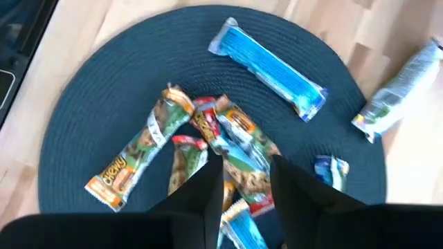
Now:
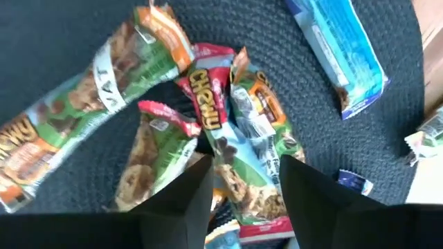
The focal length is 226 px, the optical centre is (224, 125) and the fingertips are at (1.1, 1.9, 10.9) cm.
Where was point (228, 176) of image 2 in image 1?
[228, 167]
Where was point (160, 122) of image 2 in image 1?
[185, 146]
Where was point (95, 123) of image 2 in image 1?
[151, 154]
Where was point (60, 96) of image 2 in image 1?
[134, 141]
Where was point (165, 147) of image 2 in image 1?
[189, 158]
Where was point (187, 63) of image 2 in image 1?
[193, 111]
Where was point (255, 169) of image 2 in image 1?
[244, 161]
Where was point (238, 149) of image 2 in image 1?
[229, 150]
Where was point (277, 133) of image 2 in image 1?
[253, 137]
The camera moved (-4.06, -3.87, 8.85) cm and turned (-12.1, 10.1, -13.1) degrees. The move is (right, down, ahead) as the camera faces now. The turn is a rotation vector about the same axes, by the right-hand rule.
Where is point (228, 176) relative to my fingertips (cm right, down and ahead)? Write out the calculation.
In image 1: (228, 167)
Lens distortion: small
With the camera's turn undone = (228, 167) rotated by (12.1, -10.1, 13.1) degrees = (184, 115)
Shift in y = 115 - 176 = -61 px
Pixels from centre = 115 - 125 = -10 px
Depth = (focal length * move down - pixels from centre * move ahead) / shift = (226 * (-3.87) - (-10) * 8.85) / (-61) = (-874.62 - (-88.5)) / (-61) = -786.12 / (-61) = 12.9 cm
Right of the camera = (x - centre x) * depth / focal length = (228 - 224) * 12.9 / 226 = 0.2 cm
Down from the camera = (y - centre y) * depth / focal length = (176 - 125) * 12.9 / 226 = 2.9 cm
Offset = (right, down, depth) - fingertips = (0.2, 2.9, 12.9) - (1.1, 1.9, 10.9) = (-0.9, 1.0, 2.0) cm
Would the fingertips close on that exact spot? maybe
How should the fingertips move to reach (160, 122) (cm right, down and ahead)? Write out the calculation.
In image 1: (185, 146)
Lens distortion: small
With the camera's turn undone = (185, 146) rotated by (12.1, -10.1, 13.1) degrees = (144, 84)
Shift in y = 84 - 122 = -38 px
Pixels from centre = 84 - 125 = -41 px
Depth = (focal length * move down - pixels from centre * move ahead) / shift = (226 * (-3.87) - (-41) * 8.85) / (-38) = (-874.62 - (-362.85)) / (-38) = -511.77 / (-38) = 13.5 cm
Right of the camera = (x - centre x) * depth / focal length = (160 - 224) * 13.5 / 226 = -3.8 cm
Down from the camera = (y - centre y) * depth / focal length = (122 - 125) * 13.5 / 226 = -0.2 cm
Offset = (right, down, depth) - fingertips = (-3.8, -0.2, 13.5) - (1.1, 1.9, 10.9) = (-4.9, -2.1, 2.6) cm
Would the fingertips close on that exact spot? no
